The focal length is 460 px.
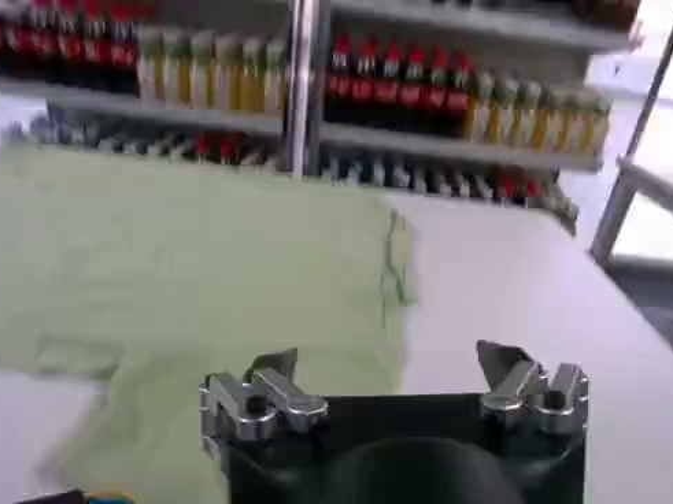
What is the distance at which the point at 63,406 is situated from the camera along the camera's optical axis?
11.76 inches

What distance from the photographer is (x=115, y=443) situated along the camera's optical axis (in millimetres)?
277

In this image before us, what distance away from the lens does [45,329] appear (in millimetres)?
354

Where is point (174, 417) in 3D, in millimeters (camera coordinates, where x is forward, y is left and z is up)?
(296, 102, -105)

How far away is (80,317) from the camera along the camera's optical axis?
36.8 centimetres

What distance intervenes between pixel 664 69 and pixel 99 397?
148.3 cm

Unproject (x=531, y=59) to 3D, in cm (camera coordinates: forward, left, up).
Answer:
(115.7, -51.3, 50.7)

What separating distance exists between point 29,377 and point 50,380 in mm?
13

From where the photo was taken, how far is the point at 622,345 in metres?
0.411

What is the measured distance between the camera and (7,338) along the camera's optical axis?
343 millimetres

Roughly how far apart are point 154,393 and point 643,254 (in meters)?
2.522

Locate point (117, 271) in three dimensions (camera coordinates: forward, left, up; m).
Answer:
(0.423, 0.194, -0.018)

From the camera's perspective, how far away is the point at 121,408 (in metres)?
0.297

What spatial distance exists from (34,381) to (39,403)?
0.78 inches

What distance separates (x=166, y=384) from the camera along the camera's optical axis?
0.319 m

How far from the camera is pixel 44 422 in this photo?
0.287 m

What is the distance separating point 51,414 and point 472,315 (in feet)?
1.115

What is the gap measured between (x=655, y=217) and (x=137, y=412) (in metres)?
2.500
